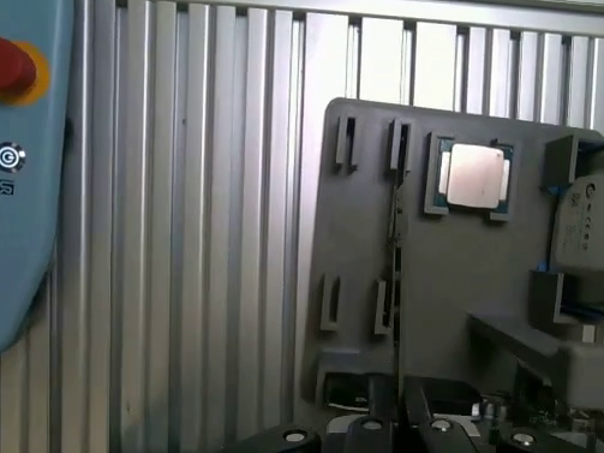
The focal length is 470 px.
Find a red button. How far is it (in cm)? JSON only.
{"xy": [1, 66], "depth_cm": 26.0}
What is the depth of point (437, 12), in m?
0.337
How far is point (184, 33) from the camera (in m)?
0.323
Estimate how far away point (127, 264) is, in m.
0.324
